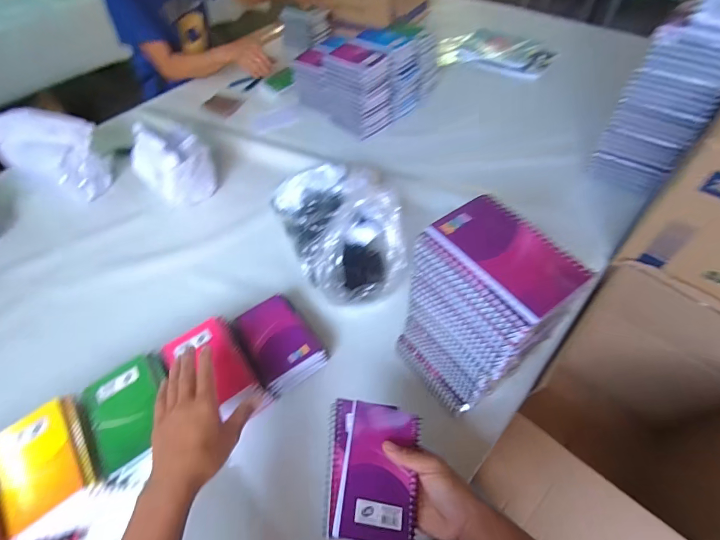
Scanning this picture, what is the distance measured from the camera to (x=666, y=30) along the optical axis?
568 millimetres

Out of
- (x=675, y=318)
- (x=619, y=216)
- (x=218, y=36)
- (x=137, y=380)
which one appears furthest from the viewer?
(x=218, y=36)

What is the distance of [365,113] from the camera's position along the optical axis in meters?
0.87

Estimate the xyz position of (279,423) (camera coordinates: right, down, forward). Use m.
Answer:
(-0.113, 0.216, 0.514)

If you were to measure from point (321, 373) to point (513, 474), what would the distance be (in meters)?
0.35

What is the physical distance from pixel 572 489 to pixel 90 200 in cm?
108.9

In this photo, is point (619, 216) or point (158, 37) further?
point (158, 37)

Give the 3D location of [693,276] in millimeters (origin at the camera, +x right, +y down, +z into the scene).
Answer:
(507, 10, 556)

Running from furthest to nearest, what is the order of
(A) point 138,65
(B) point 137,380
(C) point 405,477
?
(A) point 138,65, (B) point 137,380, (C) point 405,477

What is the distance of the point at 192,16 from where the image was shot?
1.19 metres

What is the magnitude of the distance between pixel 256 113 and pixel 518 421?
989mm

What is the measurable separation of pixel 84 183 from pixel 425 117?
0.88m

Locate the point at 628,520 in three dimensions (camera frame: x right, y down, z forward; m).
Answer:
(0.384, 0.359, 0.524)

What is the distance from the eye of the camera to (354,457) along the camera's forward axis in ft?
1.26

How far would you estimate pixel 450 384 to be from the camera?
1.592 ft

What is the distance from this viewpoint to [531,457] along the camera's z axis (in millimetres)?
583

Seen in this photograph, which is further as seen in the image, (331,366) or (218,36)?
(218,36)

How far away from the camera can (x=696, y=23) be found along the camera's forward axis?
56.0 centimetres

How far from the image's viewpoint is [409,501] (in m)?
0.38

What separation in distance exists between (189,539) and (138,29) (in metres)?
1.31

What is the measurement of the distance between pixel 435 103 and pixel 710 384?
896 millimetres

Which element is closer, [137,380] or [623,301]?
[137,380]

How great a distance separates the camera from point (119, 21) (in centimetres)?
105.7
